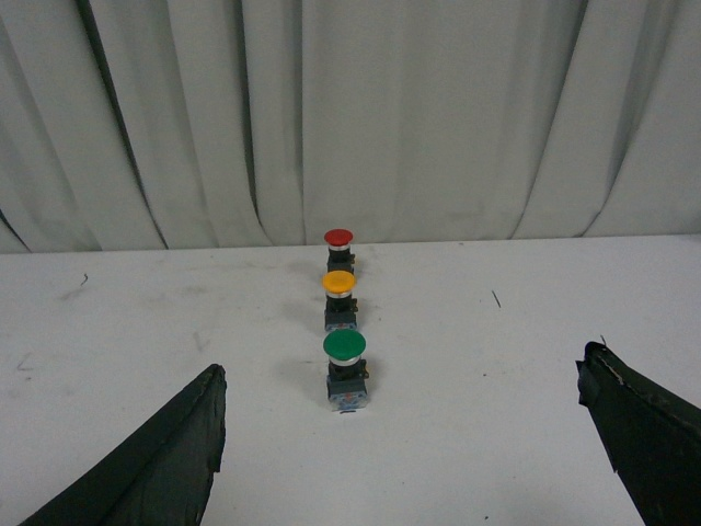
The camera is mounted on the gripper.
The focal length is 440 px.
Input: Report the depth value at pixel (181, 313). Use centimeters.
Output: 57cm.
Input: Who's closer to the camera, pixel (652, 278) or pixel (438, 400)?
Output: Pixel (438, 400) is nearer.
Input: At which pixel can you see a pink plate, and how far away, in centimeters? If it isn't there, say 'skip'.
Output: skip
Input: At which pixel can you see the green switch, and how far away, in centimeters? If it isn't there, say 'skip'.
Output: (345, 369), 39cm
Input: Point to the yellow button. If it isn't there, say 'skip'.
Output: (341, 297)
